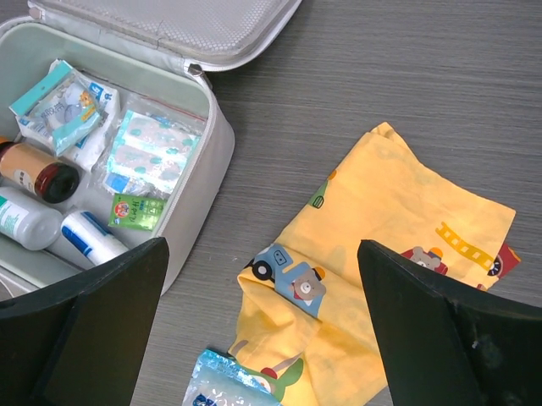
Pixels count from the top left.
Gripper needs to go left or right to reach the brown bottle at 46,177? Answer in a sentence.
The side of the gripper that the brown bottle at 46,177 is on is the left.

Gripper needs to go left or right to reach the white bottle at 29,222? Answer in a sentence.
The side of the gripper that the white bottle at 29,222 is on is the left.

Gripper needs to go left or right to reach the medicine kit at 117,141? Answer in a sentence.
The side of the gripper that the medicine kit at 117,141 is on is the left.

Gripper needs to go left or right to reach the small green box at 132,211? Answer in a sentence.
The side of the gripper that the small green box at 132,211 is on is the left.

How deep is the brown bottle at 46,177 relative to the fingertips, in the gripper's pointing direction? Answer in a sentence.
Projected onto the approach axis, the distance from the fingertips to the brown bottle at 46,177 comes to 15 centimeters.

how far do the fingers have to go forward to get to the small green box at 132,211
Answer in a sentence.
The approach-axis offset between the TCP and the small green box at 132,211 is 12 centimeters.

